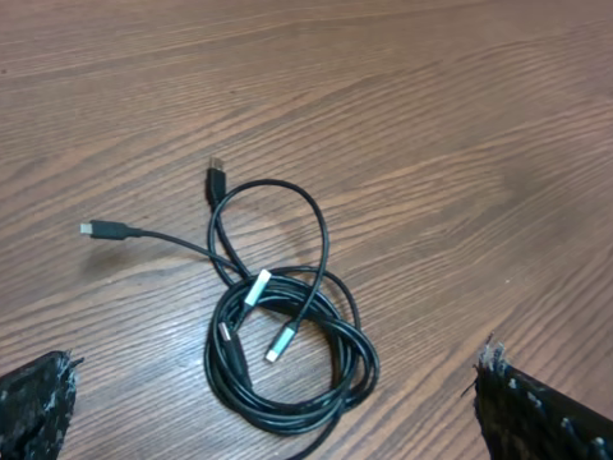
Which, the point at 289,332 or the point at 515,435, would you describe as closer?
the point at 515,435

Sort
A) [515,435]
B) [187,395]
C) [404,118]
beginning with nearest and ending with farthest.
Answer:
[515,435] < [187,395] < [404,118]

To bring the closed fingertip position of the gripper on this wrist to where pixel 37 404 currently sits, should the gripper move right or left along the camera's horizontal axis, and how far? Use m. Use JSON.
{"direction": "left", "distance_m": 0.046}

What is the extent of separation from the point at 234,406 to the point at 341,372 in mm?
79

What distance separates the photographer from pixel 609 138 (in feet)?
1.791

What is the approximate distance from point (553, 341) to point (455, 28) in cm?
41.6

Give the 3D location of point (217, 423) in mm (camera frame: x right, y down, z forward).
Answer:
(-60, 130, 274)

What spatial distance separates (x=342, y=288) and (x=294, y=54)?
10.89 inches

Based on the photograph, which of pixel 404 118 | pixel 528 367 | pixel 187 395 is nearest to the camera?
pixel 187 395

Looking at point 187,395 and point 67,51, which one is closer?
point 187,395

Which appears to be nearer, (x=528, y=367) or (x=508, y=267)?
(x=528, y=367)

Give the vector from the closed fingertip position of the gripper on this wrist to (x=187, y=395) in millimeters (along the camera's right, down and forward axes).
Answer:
(-74, 79, 182)

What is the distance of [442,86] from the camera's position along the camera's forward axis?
0.504 meters

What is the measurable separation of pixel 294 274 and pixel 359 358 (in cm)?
8.3

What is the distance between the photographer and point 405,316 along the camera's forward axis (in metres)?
0.351

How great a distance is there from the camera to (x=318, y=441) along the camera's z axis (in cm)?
28.5

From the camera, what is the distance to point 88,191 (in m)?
0.323

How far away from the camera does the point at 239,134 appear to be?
389 millimetres

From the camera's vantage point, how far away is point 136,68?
1.288ft

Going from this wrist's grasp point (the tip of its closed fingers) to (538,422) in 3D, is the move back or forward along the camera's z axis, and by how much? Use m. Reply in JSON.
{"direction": "back", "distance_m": 0.019}

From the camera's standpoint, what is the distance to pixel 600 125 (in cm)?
55.3

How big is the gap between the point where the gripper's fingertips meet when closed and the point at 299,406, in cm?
20.1

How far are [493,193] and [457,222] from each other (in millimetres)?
66

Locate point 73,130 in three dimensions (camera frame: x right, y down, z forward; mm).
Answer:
(-200, -85, 343)

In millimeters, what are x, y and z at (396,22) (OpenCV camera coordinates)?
(115, -267, 540)

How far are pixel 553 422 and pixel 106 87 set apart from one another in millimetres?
412

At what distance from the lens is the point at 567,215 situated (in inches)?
18.10
